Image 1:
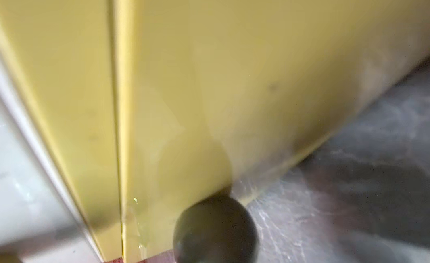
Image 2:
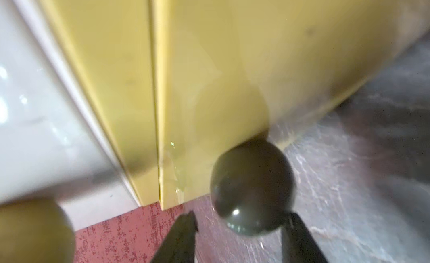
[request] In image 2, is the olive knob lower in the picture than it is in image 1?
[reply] no
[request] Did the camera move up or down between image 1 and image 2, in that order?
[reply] down
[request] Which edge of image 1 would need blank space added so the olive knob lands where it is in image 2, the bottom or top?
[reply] bottom
